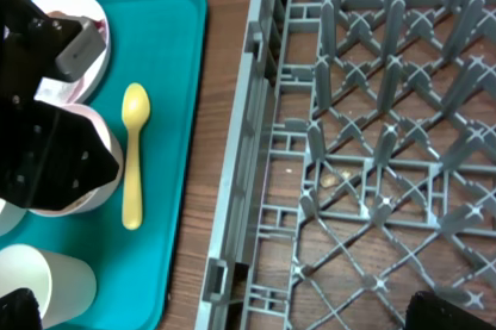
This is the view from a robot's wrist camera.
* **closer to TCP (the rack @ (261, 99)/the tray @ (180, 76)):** The rack
